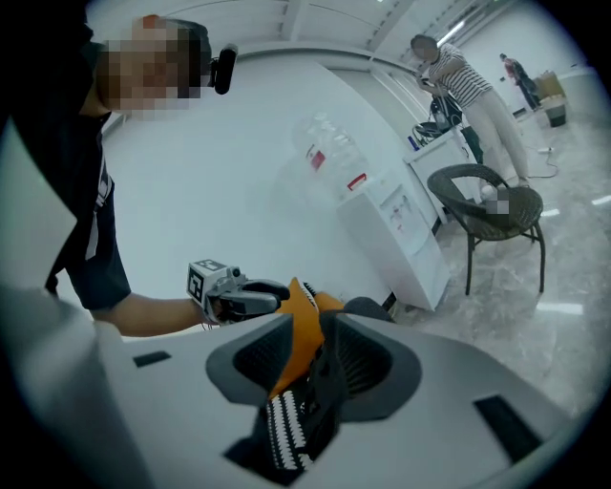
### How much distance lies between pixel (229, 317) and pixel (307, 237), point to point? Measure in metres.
approximately 0.622 metres

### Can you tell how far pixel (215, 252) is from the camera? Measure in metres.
approximately 0.668 metres

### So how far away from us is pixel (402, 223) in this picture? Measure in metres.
approximately 0.615 metres

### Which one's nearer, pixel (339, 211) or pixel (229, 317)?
pixel (229, 317)

